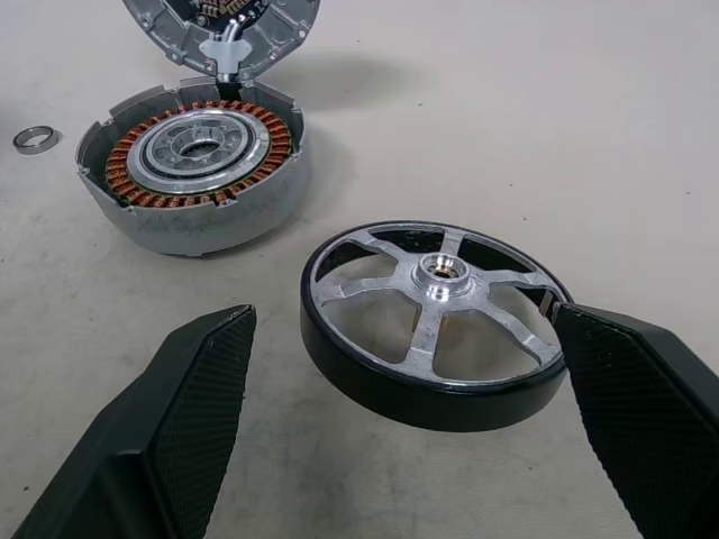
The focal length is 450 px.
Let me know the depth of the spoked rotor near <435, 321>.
12.4 centimetres
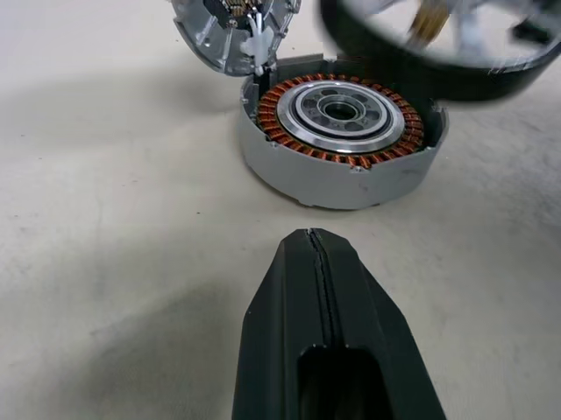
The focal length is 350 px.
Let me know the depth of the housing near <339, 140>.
14.6 centimetres
